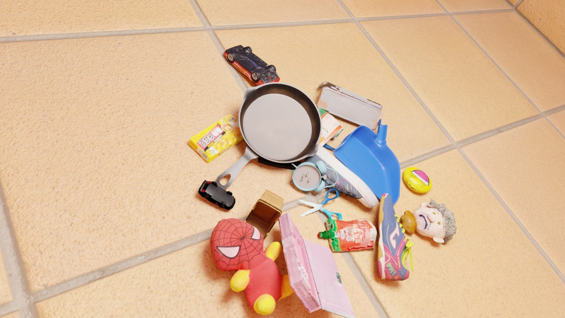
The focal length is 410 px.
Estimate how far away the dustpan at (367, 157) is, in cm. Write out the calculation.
Opposite edges: (342, 141), (399, 197)
Real size across the line of sight ≈ 23.6 cm
Size in the image = sqrt((399 - 342)^2 + (197 - 141)^2) = 80 px
Depth = focal length * real size / size in the image = 410 * 23.6 / 80 = 121.0 cm
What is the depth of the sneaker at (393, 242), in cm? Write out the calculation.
Opposite edges: (390, 195), (389, 280)
Real size across the line of sight ≈ 22.0 cm
Size in the image = sqrt((390 - 389)^2 + (280 - 195)^2) = 85 px
Depth = focal length * real size / size in the image = 410 * 22.0 / 85 = 106.1 cm
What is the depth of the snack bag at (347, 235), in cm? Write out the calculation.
Opposite edges: (318, 235), (376, 236)
Real size across the line of sight ≈ 15.0 cm
Size in the image = sqrt((376 - 318)^2 + (236 - 235)^2) = 58 px
Depth = focal length * real size / size in the image = 410 * 15.0 / 58 = 106.0 cm
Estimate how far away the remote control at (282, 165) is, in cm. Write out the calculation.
Opposite edges: (257, 158), (301, 163)
Real size across the line of sight ≈ 11.9 cm
Size in the image = sqrt((301 - 257)^2 + (163 - 158)^2) = 44 px
Depth = focal length * real size / size in the image = 410 * 11.9 / 44 = 110.9 cm
